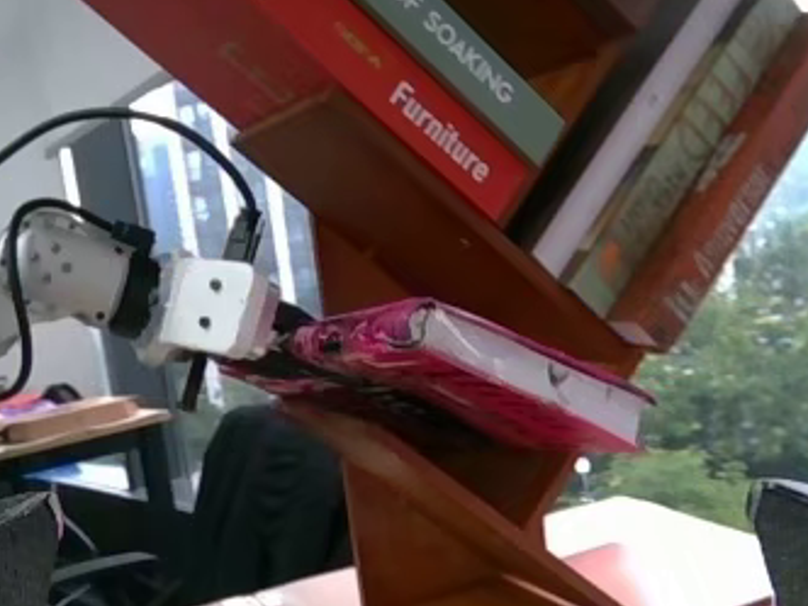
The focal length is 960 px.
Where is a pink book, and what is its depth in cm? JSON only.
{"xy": [424, 351], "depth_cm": 40.6}
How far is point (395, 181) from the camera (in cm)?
47.5
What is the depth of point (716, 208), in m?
0.484
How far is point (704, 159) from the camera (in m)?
0.504
